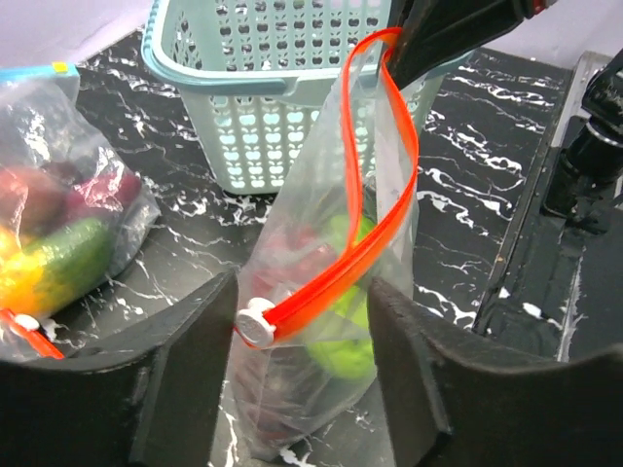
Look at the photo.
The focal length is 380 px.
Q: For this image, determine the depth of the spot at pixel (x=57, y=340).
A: around 35.2 cm
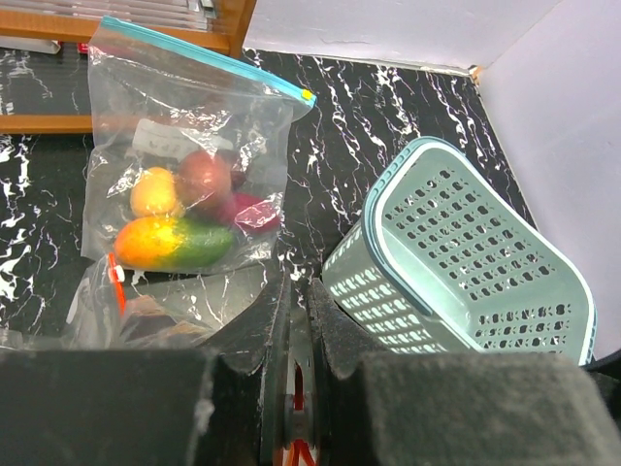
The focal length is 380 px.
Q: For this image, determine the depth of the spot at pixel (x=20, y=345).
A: around 35.8 cm
